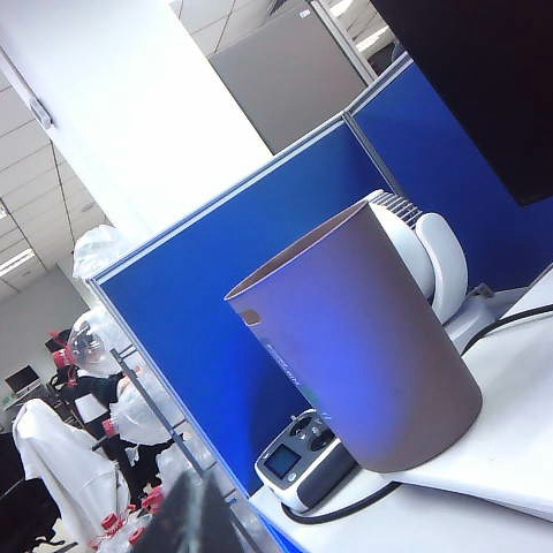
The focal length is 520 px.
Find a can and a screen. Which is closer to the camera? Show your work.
Can: at (360, 334), depth ≈ 52.2 cm
Screen: at (280, 461), depth ≈ 78.8 cm
Compare the depths: 52.2 < 78.8
Closer to the camera: can
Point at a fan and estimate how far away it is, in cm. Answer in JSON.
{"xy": [423, 259], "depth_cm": 78.8}
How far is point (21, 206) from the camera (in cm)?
501.1
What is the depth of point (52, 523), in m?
3.222
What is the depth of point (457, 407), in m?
0.547
